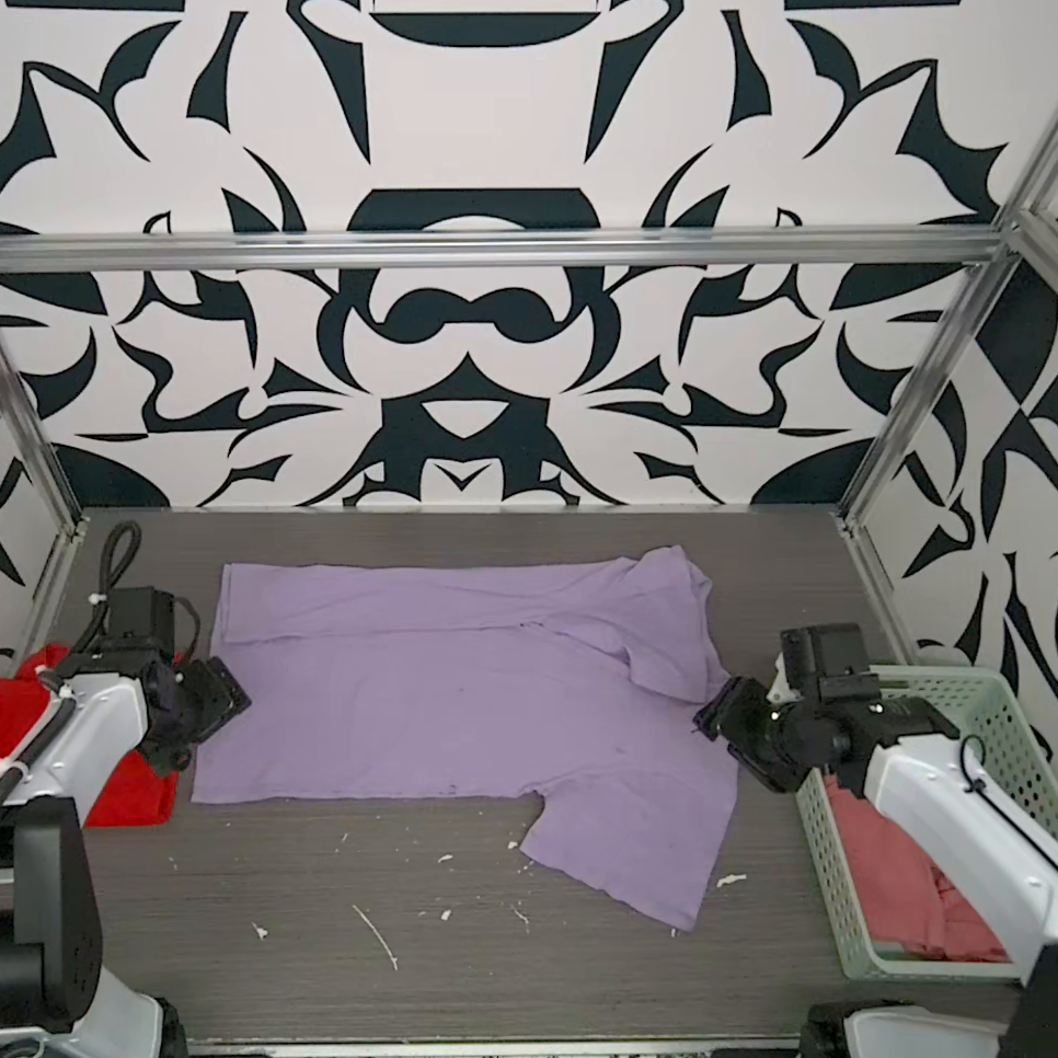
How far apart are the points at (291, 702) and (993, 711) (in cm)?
82.9
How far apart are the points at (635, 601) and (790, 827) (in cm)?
34.3
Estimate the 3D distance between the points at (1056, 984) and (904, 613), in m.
0.852
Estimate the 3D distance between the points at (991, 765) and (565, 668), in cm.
49.5
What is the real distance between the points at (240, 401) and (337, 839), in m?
0.602
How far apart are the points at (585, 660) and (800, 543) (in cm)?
41.3
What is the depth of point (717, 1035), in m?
0.788
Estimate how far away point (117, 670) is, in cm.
64.6
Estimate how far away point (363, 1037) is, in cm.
79.0
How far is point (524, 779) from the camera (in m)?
0.948
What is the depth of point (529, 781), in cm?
94.7
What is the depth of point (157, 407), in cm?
114.3
